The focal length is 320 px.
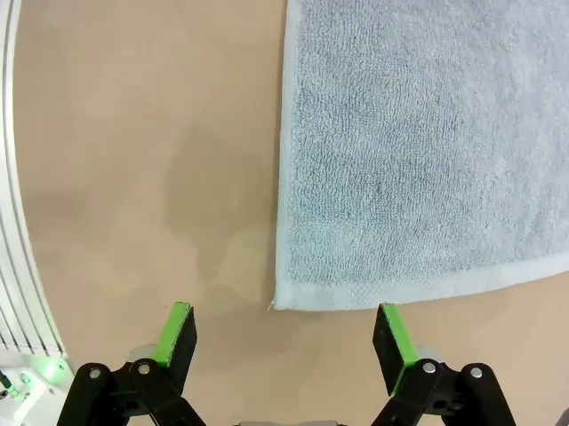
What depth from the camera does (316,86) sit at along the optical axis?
0.141 m

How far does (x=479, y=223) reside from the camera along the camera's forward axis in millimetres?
169

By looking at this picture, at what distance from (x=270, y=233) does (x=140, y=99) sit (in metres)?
0.092

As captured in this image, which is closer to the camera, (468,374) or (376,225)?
(468,374)

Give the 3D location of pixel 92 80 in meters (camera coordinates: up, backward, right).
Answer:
(0.069, -0.128, -0.096)

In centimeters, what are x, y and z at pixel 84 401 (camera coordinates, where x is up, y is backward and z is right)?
(-5.2, -6.8, -5.7)

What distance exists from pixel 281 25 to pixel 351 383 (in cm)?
21.6

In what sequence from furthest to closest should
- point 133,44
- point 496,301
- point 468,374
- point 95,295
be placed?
point 496,301
point 95,295
point 133,44
point 468,374

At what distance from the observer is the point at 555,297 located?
0.202m

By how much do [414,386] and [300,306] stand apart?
9.6cm

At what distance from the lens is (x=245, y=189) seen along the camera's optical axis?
0.152m

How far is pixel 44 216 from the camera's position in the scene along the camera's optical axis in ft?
0.468

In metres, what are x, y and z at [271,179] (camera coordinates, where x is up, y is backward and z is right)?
(0.019, -0.152, -0.007)

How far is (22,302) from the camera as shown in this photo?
29.9 cm

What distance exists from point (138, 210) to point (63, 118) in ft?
0.211

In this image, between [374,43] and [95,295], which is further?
[95,295]

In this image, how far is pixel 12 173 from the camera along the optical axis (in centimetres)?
25.7

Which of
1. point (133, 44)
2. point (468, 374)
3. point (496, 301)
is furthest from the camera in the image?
point (496, 301)

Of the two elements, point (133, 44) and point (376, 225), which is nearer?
point (133, 44)

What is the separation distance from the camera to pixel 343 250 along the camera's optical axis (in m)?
0.165

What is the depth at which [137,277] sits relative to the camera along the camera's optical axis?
6.22 inches

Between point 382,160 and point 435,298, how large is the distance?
9.4 cm

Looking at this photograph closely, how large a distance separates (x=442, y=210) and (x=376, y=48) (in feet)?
0.307
